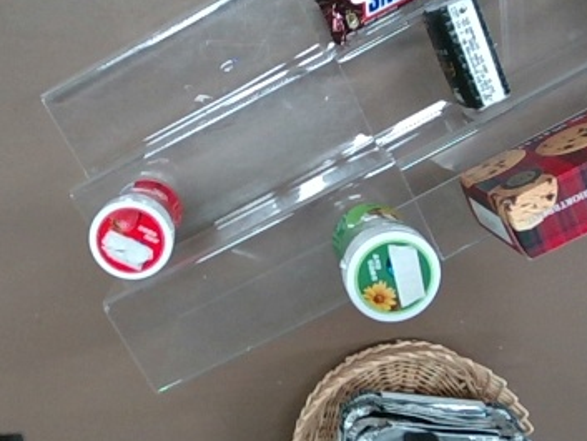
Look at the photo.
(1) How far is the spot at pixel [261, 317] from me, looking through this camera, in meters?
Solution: 0.502 meters
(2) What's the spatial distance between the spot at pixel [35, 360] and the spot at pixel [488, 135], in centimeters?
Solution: 45.3 centimeters
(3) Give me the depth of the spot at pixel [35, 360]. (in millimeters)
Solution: 603 millimeters
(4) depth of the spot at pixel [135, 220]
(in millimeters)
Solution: 400 millimeters
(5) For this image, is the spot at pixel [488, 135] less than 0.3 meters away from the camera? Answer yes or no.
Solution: No
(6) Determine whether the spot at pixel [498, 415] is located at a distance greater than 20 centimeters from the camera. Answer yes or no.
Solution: Yes
